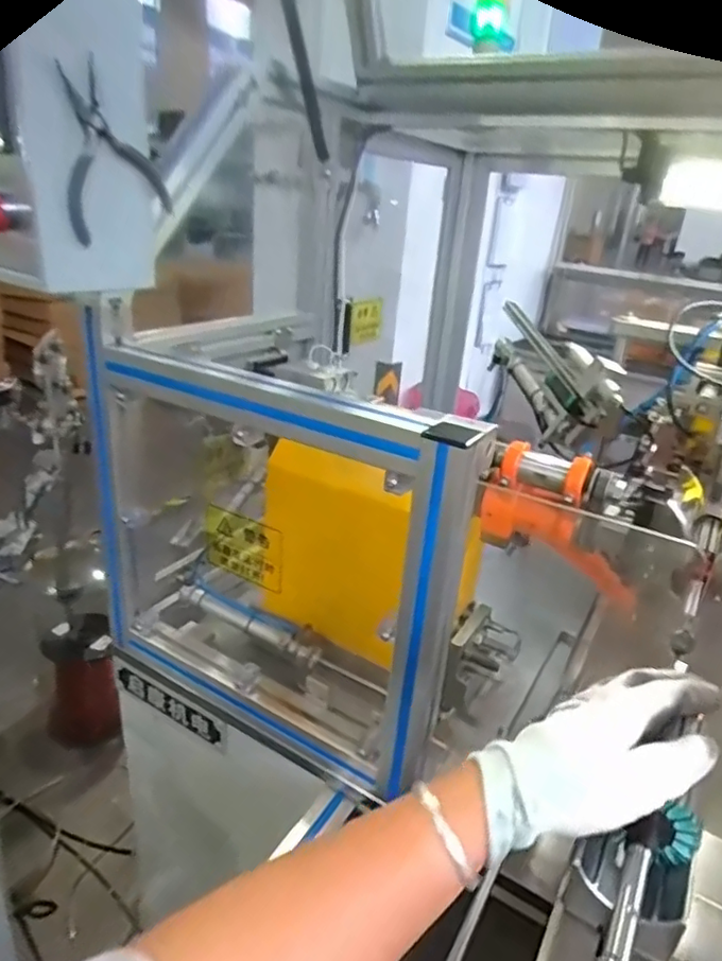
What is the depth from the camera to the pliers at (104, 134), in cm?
48.1
